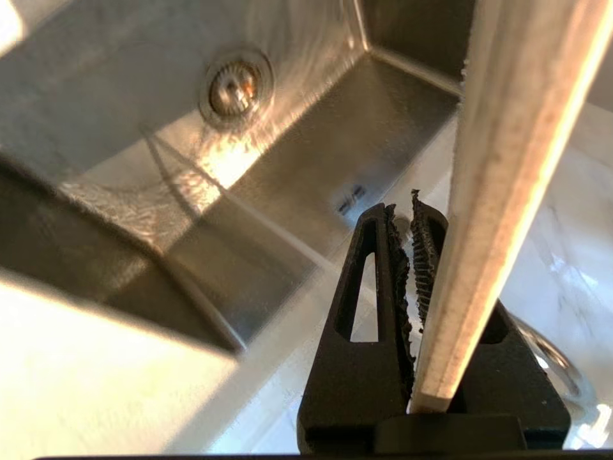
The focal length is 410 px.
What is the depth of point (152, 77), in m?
0.450
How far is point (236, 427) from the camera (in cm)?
56.3
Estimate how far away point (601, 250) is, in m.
0.587
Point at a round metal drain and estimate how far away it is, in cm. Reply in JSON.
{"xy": [237, 87], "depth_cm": 54.2}
